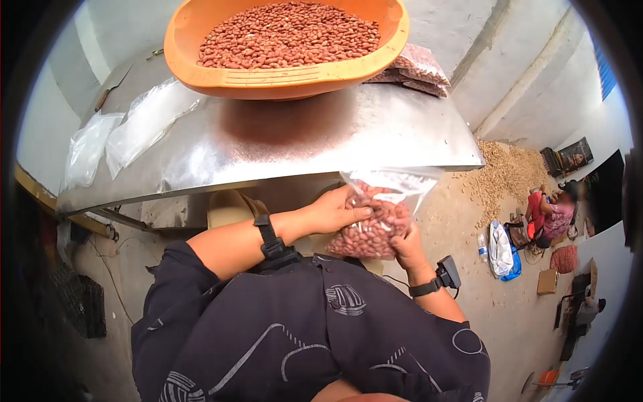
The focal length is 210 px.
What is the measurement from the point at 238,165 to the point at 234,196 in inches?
7.63

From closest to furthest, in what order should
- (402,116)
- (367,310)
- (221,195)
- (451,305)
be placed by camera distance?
(367,310), (451,305), (402,116), (221,195)

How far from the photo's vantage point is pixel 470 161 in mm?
445

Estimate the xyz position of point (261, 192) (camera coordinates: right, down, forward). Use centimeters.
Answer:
(-32.9, -3.9, 101.4)

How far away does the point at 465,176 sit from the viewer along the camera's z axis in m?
1.50

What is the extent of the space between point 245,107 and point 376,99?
1.028ft

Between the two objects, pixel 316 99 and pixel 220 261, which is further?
pixel 316 99

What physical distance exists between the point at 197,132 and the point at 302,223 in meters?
0.30

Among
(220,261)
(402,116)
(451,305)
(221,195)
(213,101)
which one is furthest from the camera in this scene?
(221,195)

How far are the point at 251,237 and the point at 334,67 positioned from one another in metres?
0.27

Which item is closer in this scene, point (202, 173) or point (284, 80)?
point (284, 80)

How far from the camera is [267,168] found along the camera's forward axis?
1.164 ft

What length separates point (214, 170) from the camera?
13.39 inches

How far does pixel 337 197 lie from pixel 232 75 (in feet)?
0.79

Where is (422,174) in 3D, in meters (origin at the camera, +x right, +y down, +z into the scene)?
(0.158, -0.043, 0.307)

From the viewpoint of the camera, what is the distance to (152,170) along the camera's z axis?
0.32 m

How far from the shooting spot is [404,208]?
331mm

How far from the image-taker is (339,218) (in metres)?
0.32

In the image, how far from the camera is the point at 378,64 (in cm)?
25.4

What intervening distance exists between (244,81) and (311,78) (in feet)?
0.28

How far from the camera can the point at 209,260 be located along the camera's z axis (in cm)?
23.8

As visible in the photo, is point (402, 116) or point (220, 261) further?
point (402, 116)

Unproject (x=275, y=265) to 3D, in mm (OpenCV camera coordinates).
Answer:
(-84, 110, 328)
